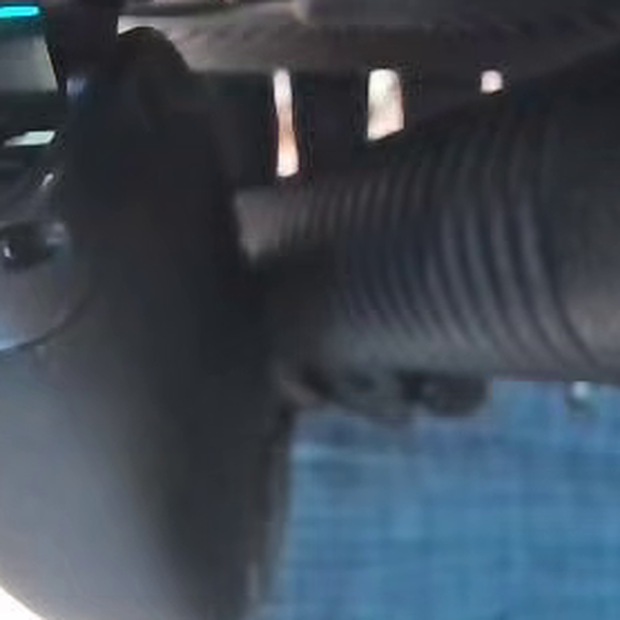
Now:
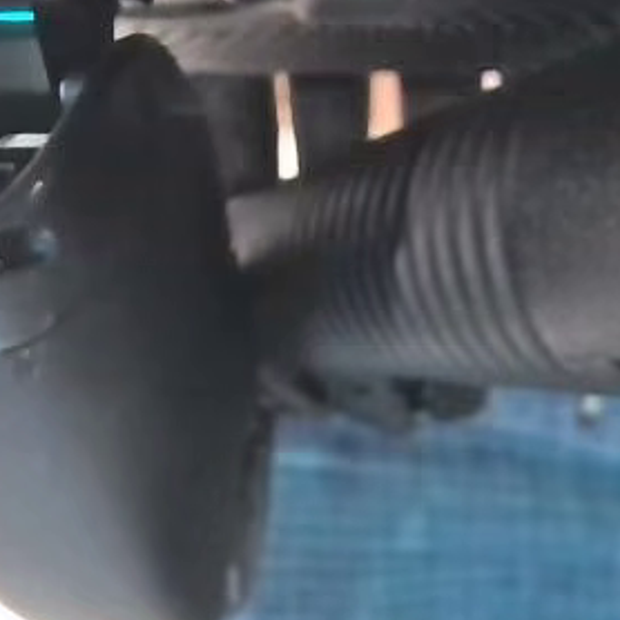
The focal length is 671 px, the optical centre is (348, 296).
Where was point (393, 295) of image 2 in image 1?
moved
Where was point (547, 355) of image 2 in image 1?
moved
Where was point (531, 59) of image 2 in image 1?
on the gripper
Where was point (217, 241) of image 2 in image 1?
on the gripper
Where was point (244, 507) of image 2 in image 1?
on the gripper
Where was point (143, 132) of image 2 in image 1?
on the gripper
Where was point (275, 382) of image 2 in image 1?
on the gripper
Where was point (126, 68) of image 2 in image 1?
on the gripper
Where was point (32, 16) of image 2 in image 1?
on the gripper
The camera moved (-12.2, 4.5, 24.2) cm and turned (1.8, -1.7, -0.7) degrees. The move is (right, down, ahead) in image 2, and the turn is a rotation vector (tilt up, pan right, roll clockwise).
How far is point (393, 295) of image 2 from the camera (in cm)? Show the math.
Same point in image 1: it moved, so can't triangulate
Depth ≈ 6.8 cm
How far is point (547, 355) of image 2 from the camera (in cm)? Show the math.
Same point in image 1: it moved, so can't triangulate
Depth ≈ 6.2 cm
